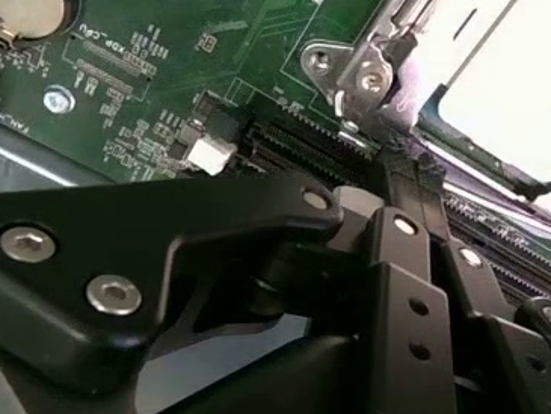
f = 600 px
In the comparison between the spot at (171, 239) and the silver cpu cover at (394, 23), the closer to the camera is the spot at (171, 239).
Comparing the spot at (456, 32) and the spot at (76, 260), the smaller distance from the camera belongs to the spot at (76, 260).
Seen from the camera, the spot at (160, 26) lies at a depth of 15.0 centimetres.
